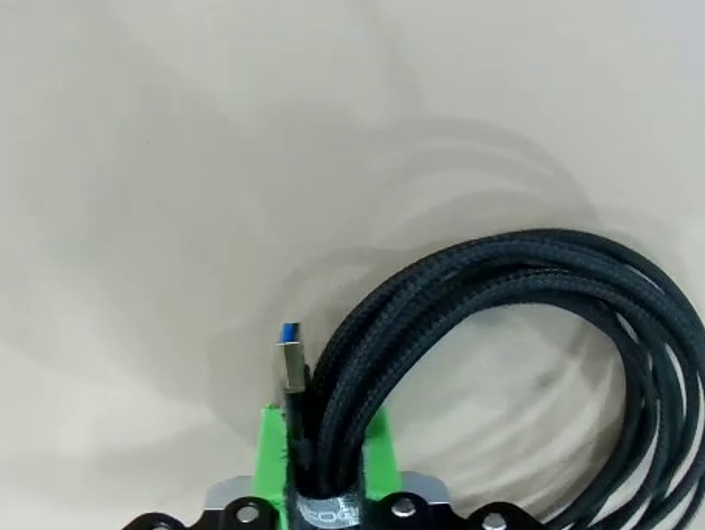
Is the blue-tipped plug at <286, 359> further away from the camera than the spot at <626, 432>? No
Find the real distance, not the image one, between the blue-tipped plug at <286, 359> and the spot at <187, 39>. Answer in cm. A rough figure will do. About 8 cm
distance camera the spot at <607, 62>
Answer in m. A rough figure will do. About 0.13 m
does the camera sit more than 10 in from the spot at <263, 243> No
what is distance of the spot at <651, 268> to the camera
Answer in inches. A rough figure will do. About 6 in
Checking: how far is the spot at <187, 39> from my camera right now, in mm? About 119 mm
